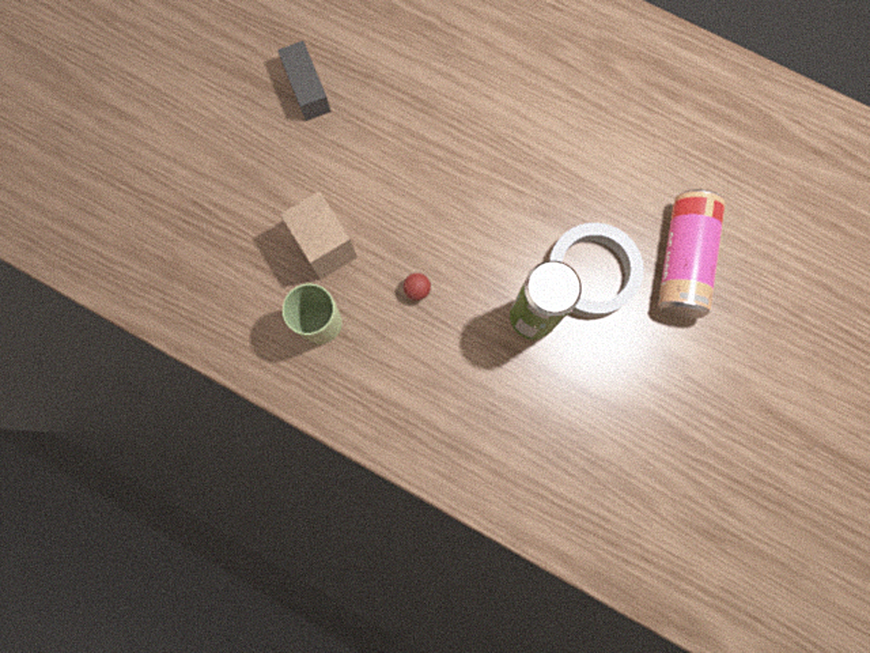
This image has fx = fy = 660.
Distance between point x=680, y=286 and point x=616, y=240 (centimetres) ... 8.6 cm
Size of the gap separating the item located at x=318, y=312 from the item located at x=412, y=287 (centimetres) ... 7.4 cm
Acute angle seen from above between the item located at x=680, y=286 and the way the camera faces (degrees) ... 13°
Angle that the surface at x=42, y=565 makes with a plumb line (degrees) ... 0°
